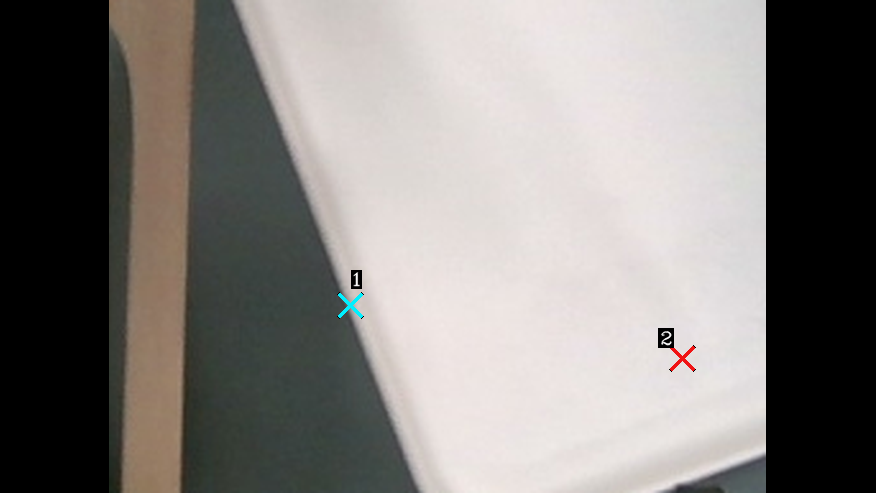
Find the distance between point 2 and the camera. Close to 37.8 cm.
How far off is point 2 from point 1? Looks like 13.1 cm.
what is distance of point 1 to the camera It's roughly 39.9 cm from the lens.
